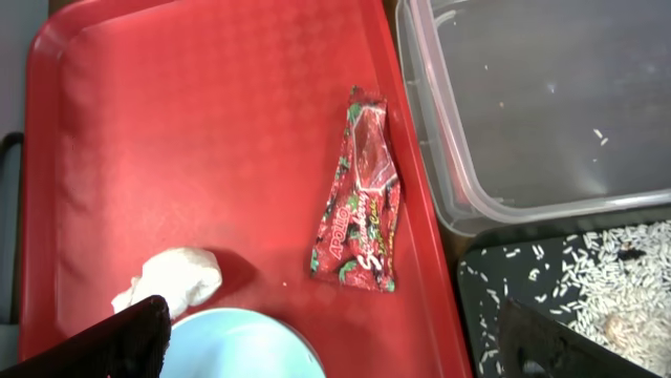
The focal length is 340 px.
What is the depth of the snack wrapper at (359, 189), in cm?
23.1
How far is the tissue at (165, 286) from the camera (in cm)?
21.9
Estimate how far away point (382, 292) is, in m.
0.222
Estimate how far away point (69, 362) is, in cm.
6.0
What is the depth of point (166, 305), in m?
0.095
